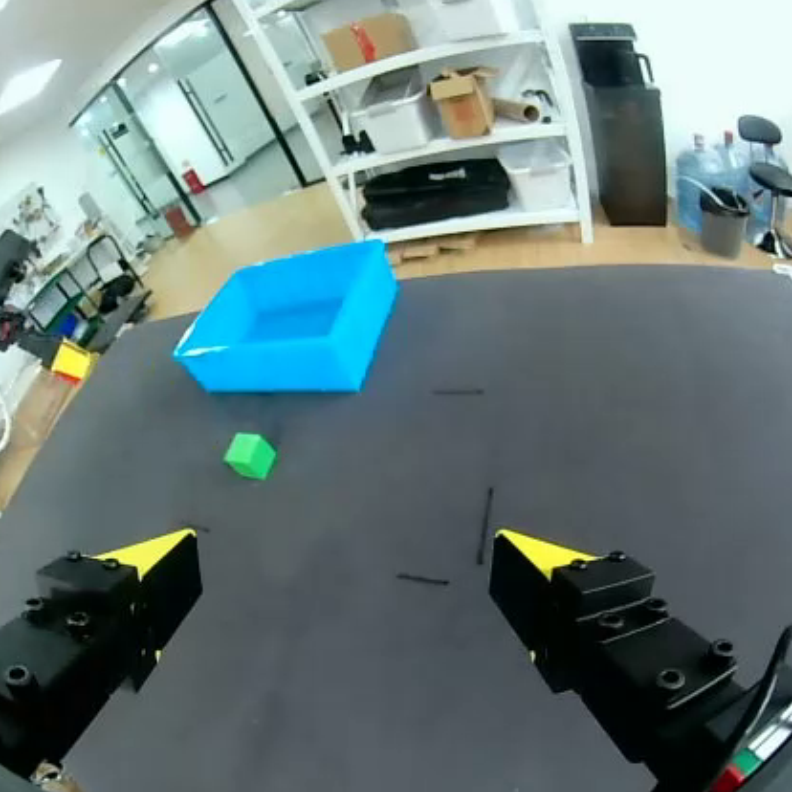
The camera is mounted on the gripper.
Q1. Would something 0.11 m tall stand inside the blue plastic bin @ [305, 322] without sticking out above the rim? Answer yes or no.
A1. no

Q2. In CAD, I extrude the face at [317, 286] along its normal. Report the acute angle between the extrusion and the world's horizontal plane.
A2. 5 deg

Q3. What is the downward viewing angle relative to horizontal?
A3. 46 deg

